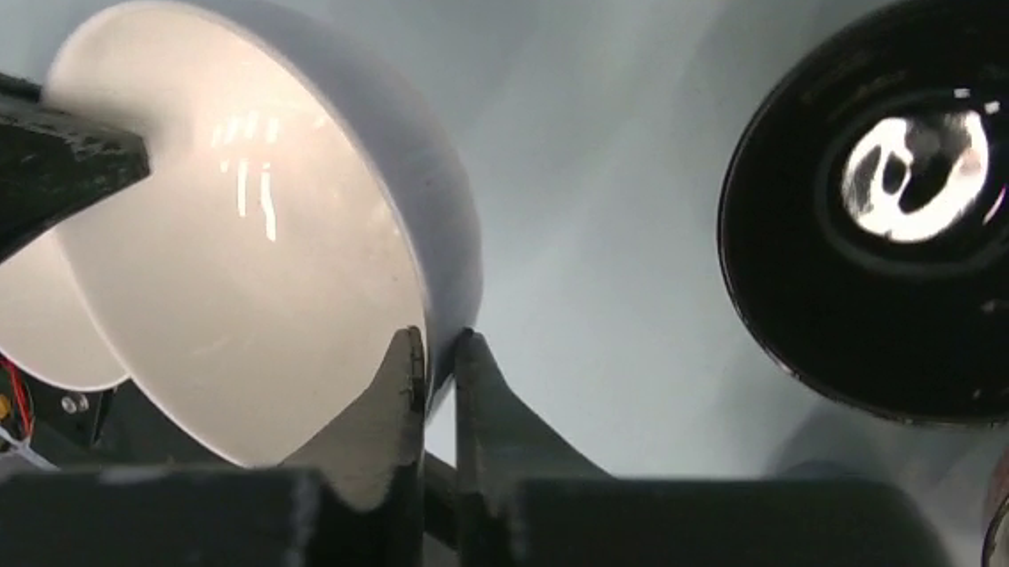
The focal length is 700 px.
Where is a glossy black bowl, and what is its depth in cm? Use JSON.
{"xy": [864, 217], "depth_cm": 21.3}
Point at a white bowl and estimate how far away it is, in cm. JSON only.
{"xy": [301, 226], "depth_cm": 19.5}
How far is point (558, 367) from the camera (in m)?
0.284
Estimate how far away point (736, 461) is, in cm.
27.1
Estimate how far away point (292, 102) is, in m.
0.178
